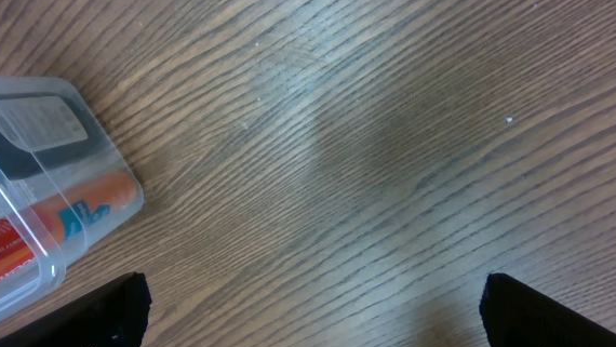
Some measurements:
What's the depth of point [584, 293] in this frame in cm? 23.9
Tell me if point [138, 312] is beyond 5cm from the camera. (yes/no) Yes.
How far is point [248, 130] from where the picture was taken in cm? 24.1
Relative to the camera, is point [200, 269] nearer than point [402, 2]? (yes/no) No.
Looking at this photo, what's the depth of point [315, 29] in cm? 21.5
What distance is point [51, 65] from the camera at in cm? 25.0
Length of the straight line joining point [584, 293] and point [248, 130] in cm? 25.6
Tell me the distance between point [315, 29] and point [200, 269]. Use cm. 20.1
